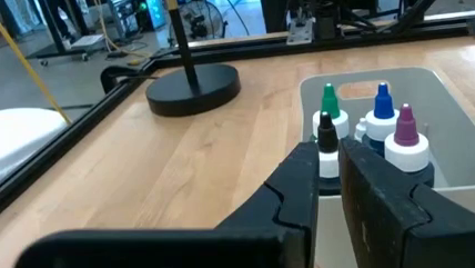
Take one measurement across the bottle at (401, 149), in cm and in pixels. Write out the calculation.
Actual size ≈ 2.8 cm
Edge pixels: (385, 153), (427, 143)
Apparent size = √((427 − 385)² + (153 − 143)²) = 43 px
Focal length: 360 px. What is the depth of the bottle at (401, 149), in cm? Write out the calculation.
Depth = focal length × actual size ÷ apparent size = 360 × 2.8 ÷ 43 = 23.4 cm
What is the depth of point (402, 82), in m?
0.390
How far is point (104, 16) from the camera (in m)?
4.328
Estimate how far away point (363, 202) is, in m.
0.081
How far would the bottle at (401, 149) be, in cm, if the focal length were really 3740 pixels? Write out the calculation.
Depth = focal length × actual size ÷ apparent size = 3740 × 2.8 ÷ 43 = 243.5 cm
